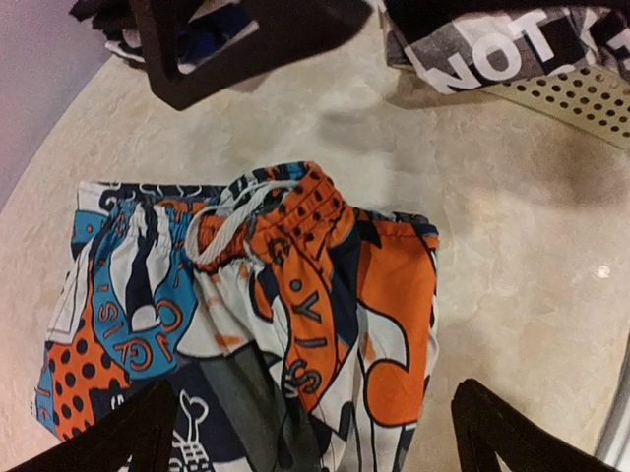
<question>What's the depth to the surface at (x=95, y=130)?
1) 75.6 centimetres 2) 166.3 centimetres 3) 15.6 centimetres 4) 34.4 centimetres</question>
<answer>4</answer>
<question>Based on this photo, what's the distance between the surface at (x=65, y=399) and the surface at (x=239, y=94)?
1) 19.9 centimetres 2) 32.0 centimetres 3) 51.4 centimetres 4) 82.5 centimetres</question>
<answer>2</answer>
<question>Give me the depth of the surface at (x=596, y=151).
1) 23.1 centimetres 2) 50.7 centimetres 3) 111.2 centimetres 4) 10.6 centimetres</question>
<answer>1</answer>
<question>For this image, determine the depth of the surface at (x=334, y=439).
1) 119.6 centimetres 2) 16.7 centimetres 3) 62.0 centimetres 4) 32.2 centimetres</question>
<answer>2</answer>
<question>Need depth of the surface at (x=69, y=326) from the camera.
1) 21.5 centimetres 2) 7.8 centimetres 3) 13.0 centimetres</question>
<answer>1</answer>
